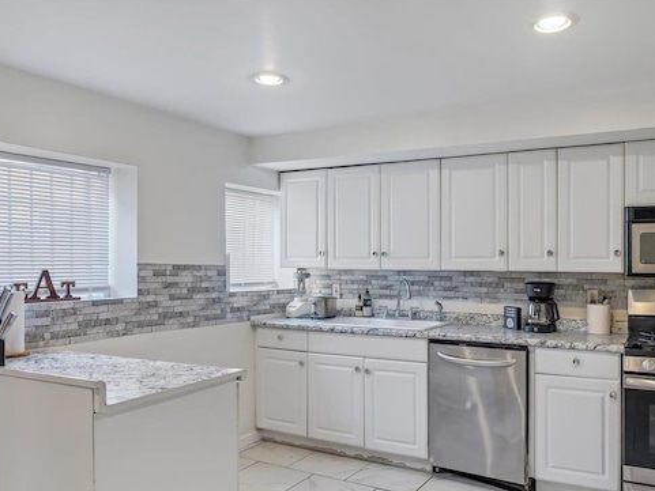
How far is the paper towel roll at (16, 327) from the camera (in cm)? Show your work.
Edges: (14, 290), (14, 357)
Actual size ≈ 29.1 cm
Size in the image = 357 − 290 = 67 px
Focal length ≈ 540 px
Distance from the camera = focal length × actual size / size in the image = 540 × 29.1 / 67 = 234.5 cm
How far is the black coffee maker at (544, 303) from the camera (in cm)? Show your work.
Edges: (541, 281), (541, 333)
Actual size ≈ 32.7 cm
Size in the image = 333 − 281 = 52 px
Distance from the camera = focal length × actual size / size in the image = 540 × 32.7 / 52 = 339.6 cm
